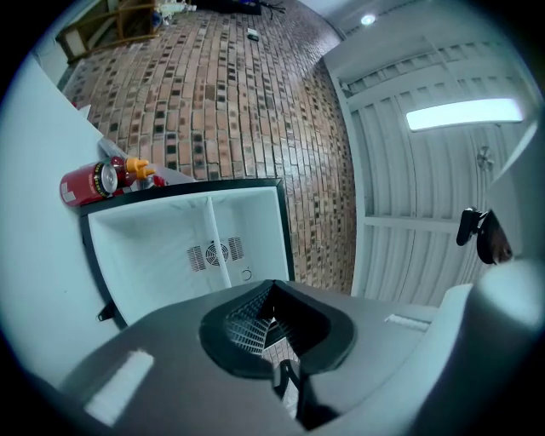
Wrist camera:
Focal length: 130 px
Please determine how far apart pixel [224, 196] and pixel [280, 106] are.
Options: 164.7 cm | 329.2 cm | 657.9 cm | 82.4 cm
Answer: 82.4 cm
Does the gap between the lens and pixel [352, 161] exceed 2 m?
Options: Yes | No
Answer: No
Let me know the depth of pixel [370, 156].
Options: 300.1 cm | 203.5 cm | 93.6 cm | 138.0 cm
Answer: 138.0 cm
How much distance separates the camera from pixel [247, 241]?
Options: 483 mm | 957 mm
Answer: 483 mm
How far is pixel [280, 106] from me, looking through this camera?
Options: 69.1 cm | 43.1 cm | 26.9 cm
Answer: 69.1 cm
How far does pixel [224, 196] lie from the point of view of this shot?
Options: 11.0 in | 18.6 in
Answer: 11.0 in
